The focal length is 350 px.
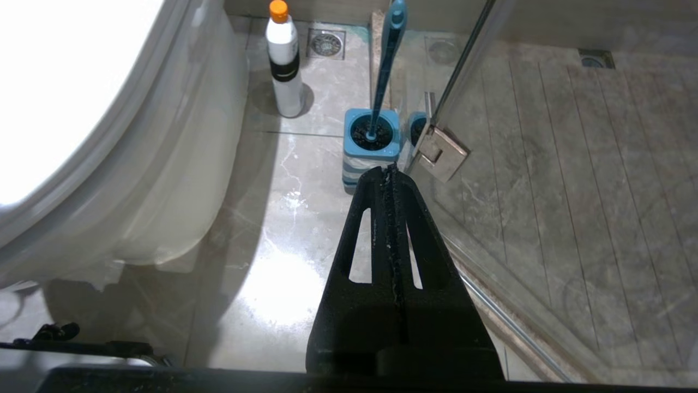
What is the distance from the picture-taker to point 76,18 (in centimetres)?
35.0

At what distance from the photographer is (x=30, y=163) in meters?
0.292

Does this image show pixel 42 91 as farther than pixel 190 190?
No

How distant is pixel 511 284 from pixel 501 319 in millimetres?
68

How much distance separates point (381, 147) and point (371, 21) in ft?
1.499

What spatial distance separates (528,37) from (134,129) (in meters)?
0.382

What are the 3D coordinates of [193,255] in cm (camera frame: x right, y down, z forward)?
(-32.3, 11.8, 70.5)

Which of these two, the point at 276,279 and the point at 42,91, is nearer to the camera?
the point at 42,91

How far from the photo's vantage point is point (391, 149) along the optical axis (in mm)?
625

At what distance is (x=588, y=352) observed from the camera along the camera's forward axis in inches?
23.94

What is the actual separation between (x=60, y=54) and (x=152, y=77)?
0.284ft

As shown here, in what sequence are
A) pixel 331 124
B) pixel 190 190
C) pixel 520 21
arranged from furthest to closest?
pixel 331 124, pixel 190 190, pixel 520 21

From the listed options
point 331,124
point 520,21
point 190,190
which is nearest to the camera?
point 520,21

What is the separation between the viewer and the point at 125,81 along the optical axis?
322mm

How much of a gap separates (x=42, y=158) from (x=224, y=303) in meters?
0.450

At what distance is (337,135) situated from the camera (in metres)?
0.818

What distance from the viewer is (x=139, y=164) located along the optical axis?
0.370 metres

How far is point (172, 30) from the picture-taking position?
1.205 feet

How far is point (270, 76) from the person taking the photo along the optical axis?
86.8 cm

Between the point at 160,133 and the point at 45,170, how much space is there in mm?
121

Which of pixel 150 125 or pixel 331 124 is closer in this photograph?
pixel 150 125

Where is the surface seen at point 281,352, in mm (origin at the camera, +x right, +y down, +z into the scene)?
(-134, 287, 647)

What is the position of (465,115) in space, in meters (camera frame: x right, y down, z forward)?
(0.132, -0.096, 0.412)
